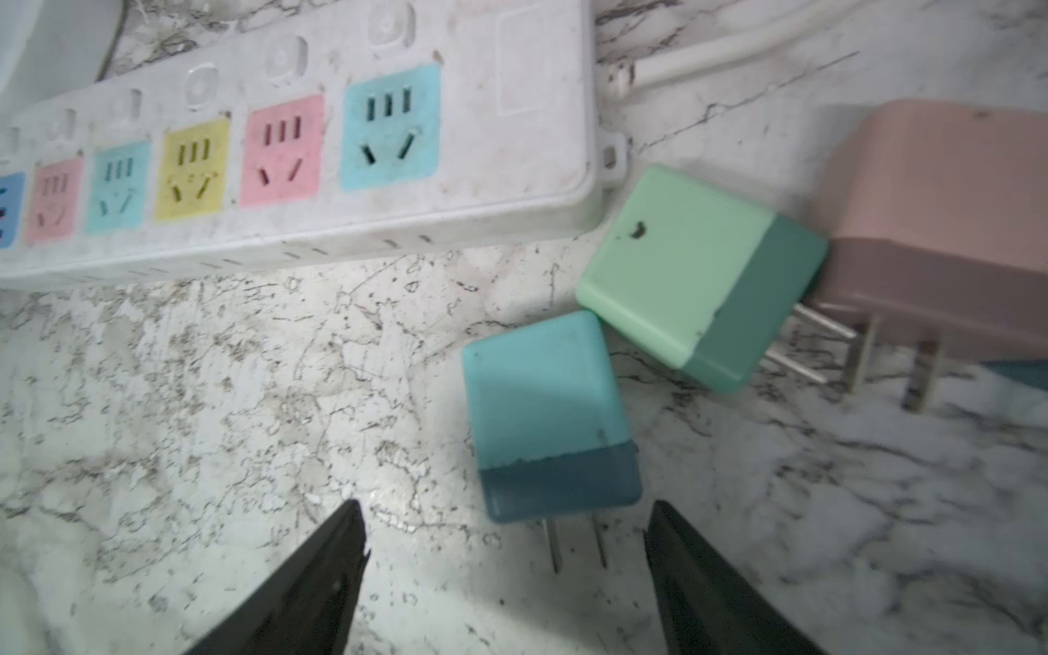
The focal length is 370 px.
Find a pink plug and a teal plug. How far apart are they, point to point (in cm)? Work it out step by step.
Pink plug: pixel (934, 227), depth ≈ 8.0 cm
Teal plug: pixel (549, 413), depth ≈ 9.6 cm
Difference in the image plane ≈ 9.2 cm
Depth difference = 9.6 − 8.0 = 1.6 cm
Distance = √(difference in the image plane² + depth difference²) = √(9.2² + 1.6²) = 9.3 cm
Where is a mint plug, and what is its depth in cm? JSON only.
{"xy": [691, 271], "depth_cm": 9.1}
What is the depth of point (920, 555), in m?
0.092
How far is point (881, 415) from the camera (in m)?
0.098
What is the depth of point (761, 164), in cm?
11.4
